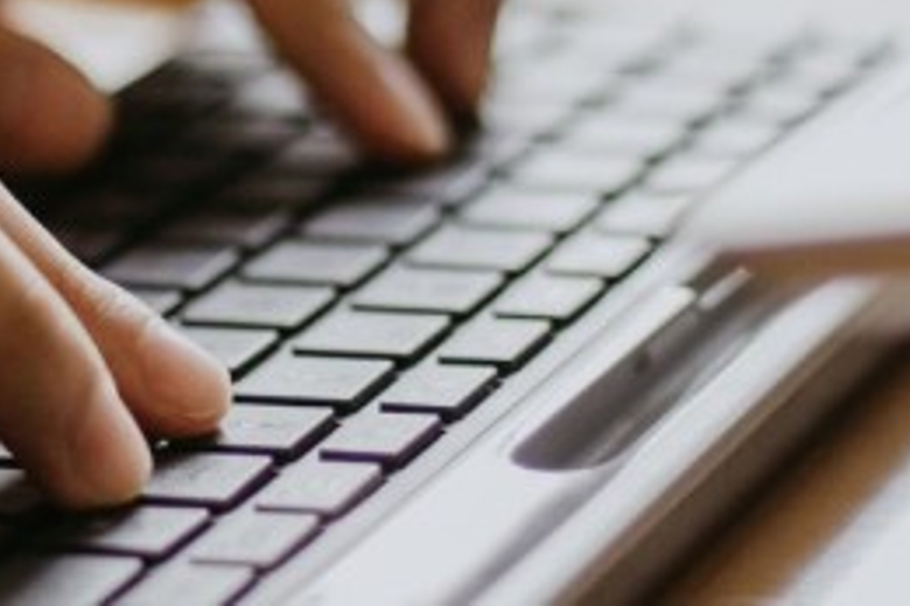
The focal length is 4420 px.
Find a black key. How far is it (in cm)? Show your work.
Position in the image: (313, 380)
Endpoints: (236, 387), (386, 376)
Size in pixels = sqrt((386 - 236)^2 + (387 - 376)^2) = 150 px
Physical size: about 1.6 cm
Depth = focal length * physical size / size in pixels = 4420 * 1.6 / 150 = 47.1 cm
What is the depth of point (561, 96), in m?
0.595
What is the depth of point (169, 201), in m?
0.552
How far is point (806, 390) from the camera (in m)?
0.479
